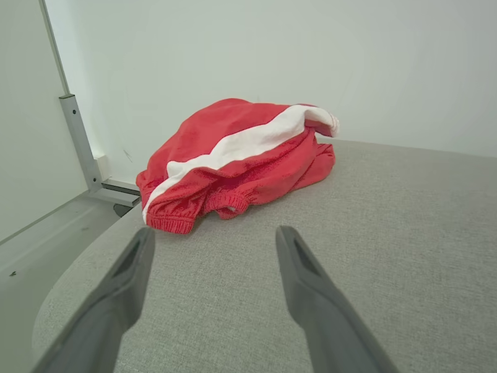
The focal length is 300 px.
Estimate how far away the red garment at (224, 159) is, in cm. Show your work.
True size: about 24.8 cm
Opposite edges: (142, 194), (331, 115)
Size in the image = sqrt((331 - 142)^2 + (194 - 115)^2) = 205 px
Distance from the camera = focal length * true size / size in the image = 300 * 24.8 / 205 = 36.3 cm
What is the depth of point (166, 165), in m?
0.34
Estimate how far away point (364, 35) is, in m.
0.56
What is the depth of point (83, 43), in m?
0.84
